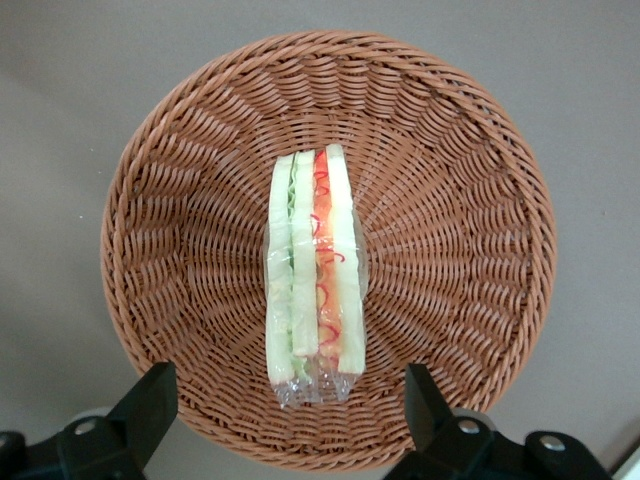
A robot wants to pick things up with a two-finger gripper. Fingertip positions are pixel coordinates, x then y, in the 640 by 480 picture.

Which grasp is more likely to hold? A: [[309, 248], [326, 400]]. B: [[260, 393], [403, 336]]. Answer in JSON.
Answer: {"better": "B", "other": "slips"}

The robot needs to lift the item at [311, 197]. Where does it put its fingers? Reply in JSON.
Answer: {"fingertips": [[236, 314], [397, 303]]}

